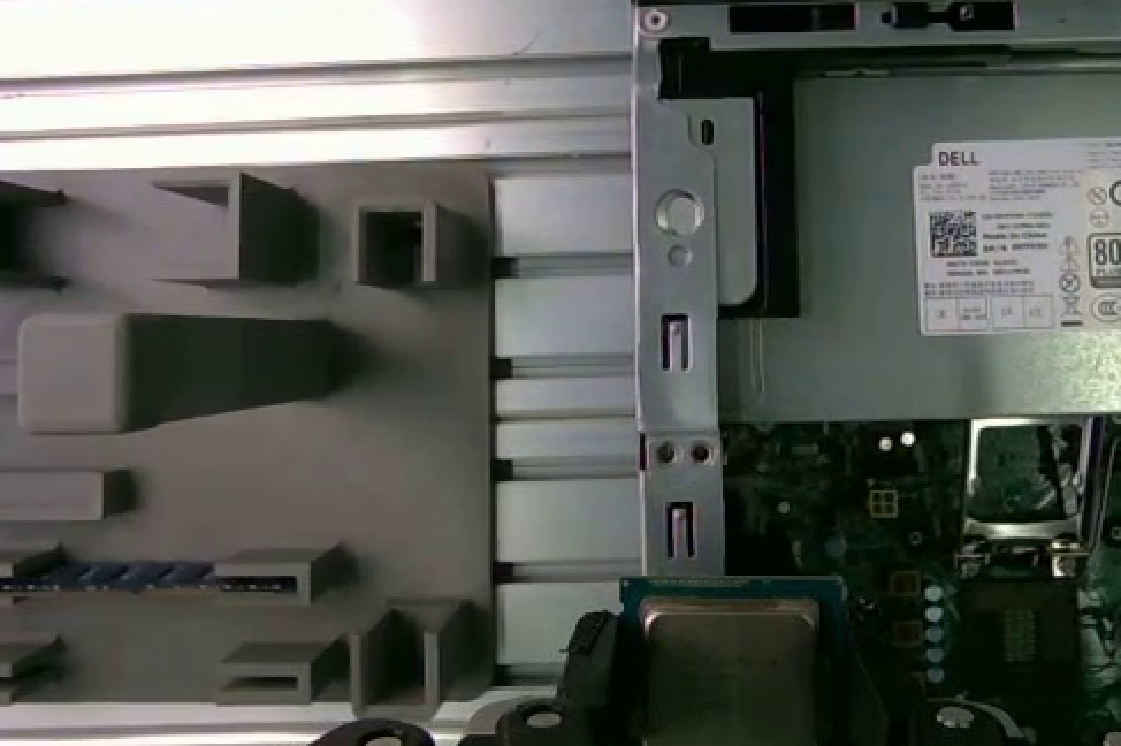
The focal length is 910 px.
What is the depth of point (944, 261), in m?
0.200
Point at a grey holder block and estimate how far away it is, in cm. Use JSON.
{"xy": [97, 374], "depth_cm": 21.4}
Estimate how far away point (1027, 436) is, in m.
0.336
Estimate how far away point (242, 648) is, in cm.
34.3
